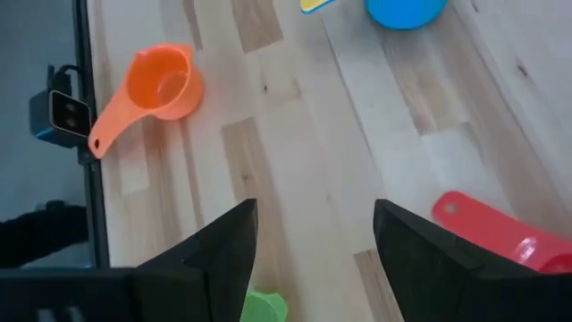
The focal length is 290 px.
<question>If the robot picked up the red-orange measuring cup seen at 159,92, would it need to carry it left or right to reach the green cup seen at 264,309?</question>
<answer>right</answer>
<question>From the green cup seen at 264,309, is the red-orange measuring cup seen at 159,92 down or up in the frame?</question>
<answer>up</answer>
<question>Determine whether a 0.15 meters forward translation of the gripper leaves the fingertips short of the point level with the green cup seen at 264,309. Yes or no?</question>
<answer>No</answer>
